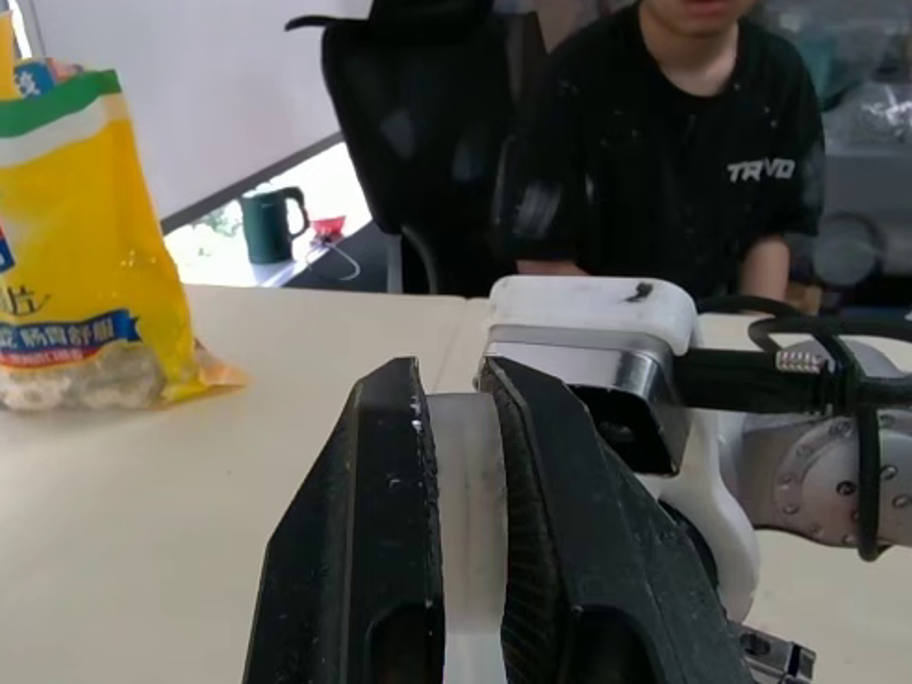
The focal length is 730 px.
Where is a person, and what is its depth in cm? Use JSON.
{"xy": [692, 86], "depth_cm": 93.2}
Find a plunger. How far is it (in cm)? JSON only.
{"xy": [469, 605], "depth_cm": 8.1}
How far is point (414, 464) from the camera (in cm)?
7.1
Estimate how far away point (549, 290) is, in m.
0.171
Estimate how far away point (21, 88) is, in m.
0.468
